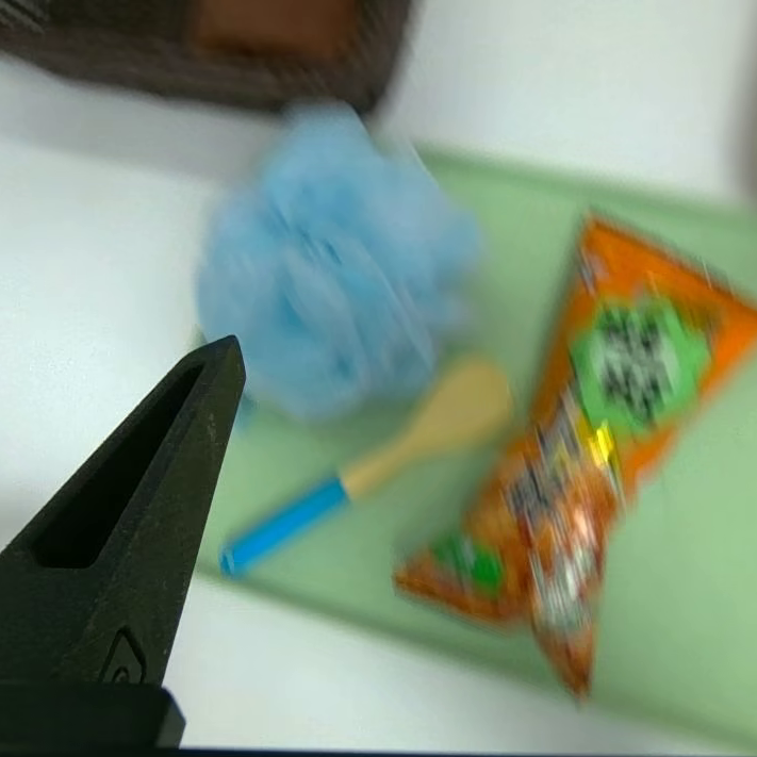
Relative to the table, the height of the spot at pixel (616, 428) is 2.5 inches.
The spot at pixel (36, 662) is 12.5 inches above the table.
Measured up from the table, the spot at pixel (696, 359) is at 1.9 inches.
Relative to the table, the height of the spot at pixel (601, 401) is 2.4 inches.
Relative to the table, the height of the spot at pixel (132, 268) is 0.0 inches.
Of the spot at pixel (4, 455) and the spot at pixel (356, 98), the spot at pixel (4, 455) is lower.
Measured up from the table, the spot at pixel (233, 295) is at 4.1 inches.
